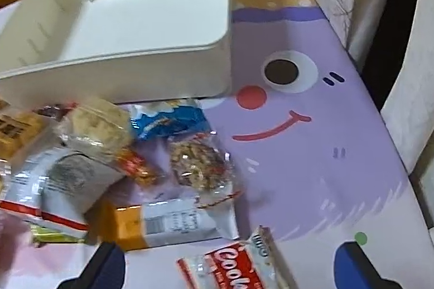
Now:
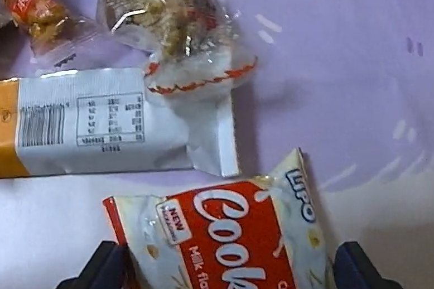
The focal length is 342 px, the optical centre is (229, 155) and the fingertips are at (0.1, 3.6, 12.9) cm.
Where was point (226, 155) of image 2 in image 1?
[233, 230]
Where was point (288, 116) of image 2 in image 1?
[264, 207]
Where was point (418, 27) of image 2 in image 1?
[343, 137]
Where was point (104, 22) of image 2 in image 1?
[173, 176]
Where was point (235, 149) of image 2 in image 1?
[236, 227]
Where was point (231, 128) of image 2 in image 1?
[234, 219]
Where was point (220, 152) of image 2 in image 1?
[230, 229]
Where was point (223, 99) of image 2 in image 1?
[230, 206]
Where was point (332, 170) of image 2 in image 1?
[286, 231]
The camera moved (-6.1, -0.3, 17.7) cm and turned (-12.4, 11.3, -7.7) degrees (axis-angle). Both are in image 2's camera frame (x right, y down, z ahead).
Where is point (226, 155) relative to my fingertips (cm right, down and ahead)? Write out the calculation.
Match in image 1: (233, 230)
Lens distortion: small
Without the rotation = (233, 230) rotated by (12.4, -11.3, 7.7) degrees = (160, 151)
Parallax in x = 160 - 226 = -66 px
Pixels from centre = 160 - 229 = -69 px
Depth = (focal length × move right - pixels from centre × move ahead) / parallax = (342 × (-6.1) - (-69) × 17.7) / (-66) = (-2086.2 - (-1221.3)) / (-66) = -864.9 / (-66) = 13.1 cm
Right of the camera = (x - centre x) × depth / focal length = (226 - 229) × 13.1 / 342 = -0.1 cm
Down from the camera = (y - centre y) × depth / focal length = (155 - 155) × 13.1 / 342 = 0.0 cm
Offset = (right, down, depth) - fingertips = (-0.1, 0.0, 13.1) - (0.1, 3.6, 12.9) = (-0.2, -3.6, 0.2) cm
Between the fingers? no
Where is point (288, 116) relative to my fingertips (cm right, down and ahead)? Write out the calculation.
Match in image 1: (264, 207)
Lens distortion: small
Without the rotation = (264, 207) rotated by (12.4, -11.3, 7.7) degrees = (194, 132)
Parallax in x = 194 - 288 = -94 px
Pixels from centre = 194 - 229 = -35 px
Depth = (focal length × move right - pixels from centre × move ahead) / parallax = (342 × (-6.1) - (-35) × 17.7) / (-94) = (-2086.2 - (-619.5)) / (-94) = -1466.7 / (-94) = 15.6 cm
Right of the camera = (x - centre x) × depth / focal length = (288 - 229) × 15.6 / 342 = 2.7 cm
Down from the camera = (y - centre y) × depth / focal length = (116 - 155) × 15.6 / 342 = -1.8 cm
Offset = (right, down, depth) - fingertips = (2.7, -1.8, 15.6) - (0.1, 3.6, 12.9) = (2.6, -5.4, 2.7) cm
Between the fingers? no
